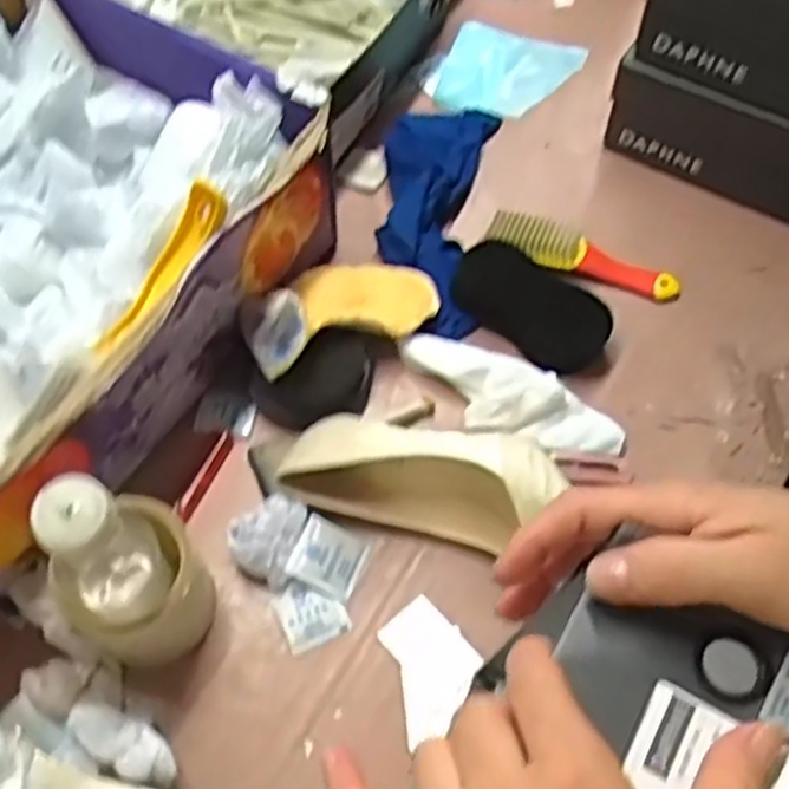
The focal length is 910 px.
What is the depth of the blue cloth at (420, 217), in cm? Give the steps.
Opposite edges: (465, 111), (438, 335)
Real size across the view ≈ 18.8 cm
Size in pixels = √((465 - 438)² + (335 - 111)²) = 226 px
Distance = focal length · real size / size in pixels = 910 · 18.8 / 226 = 75.7 cm
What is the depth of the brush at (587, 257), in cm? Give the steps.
Opposite edges: (492, 217), (674, 300)
Real size across the view ≈ 16.1 cm
Size in pixels = √((674 - 492)² + (300 - 217)²) = 200 px
Distance = focal length · real size / size in pixels = 910 · 16.1 / 200 = 73.3 cm
